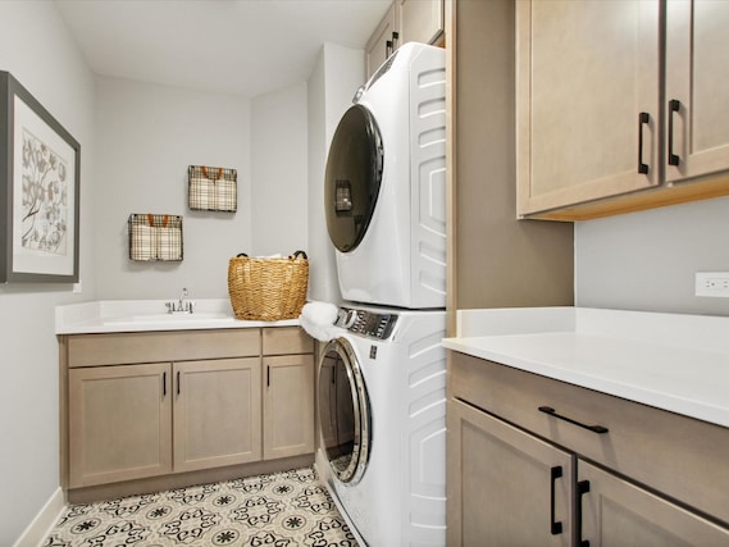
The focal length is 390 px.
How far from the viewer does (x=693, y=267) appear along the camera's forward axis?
121 cm

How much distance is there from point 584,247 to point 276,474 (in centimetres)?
196

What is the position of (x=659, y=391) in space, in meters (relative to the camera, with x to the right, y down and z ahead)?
(0.54, 0.22, 0.75)

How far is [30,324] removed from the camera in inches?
60.8

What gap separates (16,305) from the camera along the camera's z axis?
1.43 meters

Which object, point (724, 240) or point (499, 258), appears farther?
point (499, 258)

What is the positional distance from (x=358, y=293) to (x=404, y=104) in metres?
0.78

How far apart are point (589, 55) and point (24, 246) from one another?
2.07 meters

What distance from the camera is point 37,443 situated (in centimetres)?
160

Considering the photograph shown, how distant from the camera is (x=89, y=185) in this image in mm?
2387

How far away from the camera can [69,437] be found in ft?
6.09

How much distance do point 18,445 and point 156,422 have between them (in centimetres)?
62

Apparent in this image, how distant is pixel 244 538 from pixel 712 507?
1.64m

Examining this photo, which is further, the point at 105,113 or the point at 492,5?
the point at 105,113

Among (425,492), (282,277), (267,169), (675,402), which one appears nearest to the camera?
(675,402)

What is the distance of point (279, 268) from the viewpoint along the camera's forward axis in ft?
7.21

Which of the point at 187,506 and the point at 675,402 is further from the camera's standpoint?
the point at 187,506

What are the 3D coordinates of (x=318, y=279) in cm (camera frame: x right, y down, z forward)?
(-29, 4, 241)

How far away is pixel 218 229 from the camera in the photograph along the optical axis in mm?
2784

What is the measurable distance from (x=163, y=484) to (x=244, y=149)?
2182 millimetres

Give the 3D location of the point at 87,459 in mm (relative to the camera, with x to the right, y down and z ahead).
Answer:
(-1361, 913, 1888)

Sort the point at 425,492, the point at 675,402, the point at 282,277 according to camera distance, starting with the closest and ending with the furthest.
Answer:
the point at 675,402 < the point at 425,492 < the point at 282,277

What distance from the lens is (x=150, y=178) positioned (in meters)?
2.64
